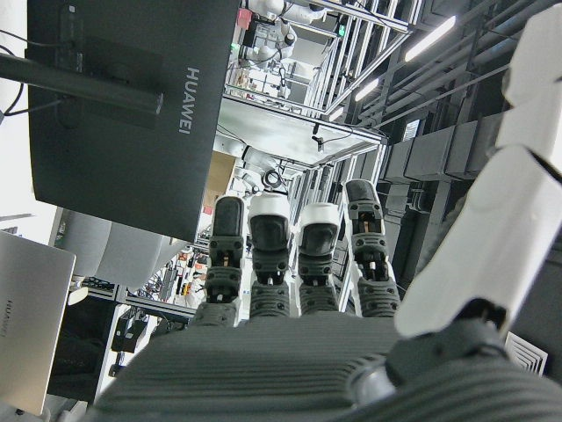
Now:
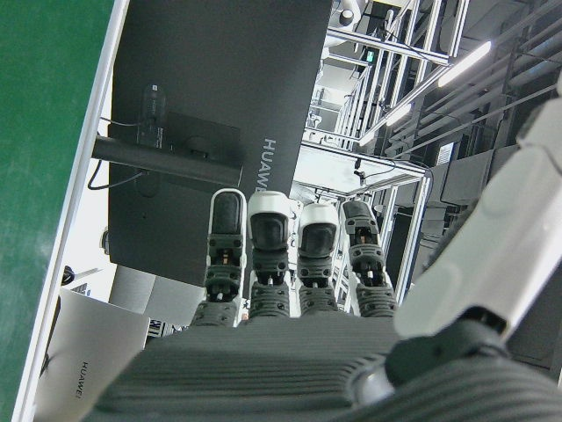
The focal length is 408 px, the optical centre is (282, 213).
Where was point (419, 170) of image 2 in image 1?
[375, 138]
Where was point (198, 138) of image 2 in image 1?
[119, 65]
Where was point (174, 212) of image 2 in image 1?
[98, 145]
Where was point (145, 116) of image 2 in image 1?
[63, 39]
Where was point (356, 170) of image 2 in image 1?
[314, 135]
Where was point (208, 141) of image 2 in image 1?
[130, 68]
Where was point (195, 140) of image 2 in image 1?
[116, 67]
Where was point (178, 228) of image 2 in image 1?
[103, 162]
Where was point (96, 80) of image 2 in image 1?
out of view
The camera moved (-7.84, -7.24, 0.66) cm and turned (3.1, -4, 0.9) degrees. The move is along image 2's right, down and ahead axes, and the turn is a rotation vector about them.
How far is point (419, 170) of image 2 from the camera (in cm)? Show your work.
In image 1: (375, 138)
Lens distortion: small
Corrected for the turn = (375, 138) rotated by (-3.1, 4, -0.9) degrees = (404, 158)
Disparity in x = 404 - 419 = -15 px
Pixels from centre = 404 - 282 = 122 px
Depth = (focal length × move right - pixels from centre × move ahead) / disparity = (408 × (-7.84) - 122 × 0.66) / (-15) = (-3198.72 - 80.52) / (-15) = -3279.24 / (-15) = 218.6 cm
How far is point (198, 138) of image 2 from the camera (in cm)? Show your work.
In image 1: (119, 65)
Lens distortion: small
Corrected for the turn = (119, 65) rotated by (-3.1, 4, -0.9) degrees = (152, 95)
Disparity in x = 152 - 198 = -46 px
Pixels from centre = 152 - 282 = -130 px
Depth = (focal length × move right - pixels from centre × move ahead) / disparity = (408 × (-7.84) - (-130) × 0.66) / (-46) = (-3198.72 - (-85.8)) / (-46) = -3112.92 / (-46) = 67.7 cm
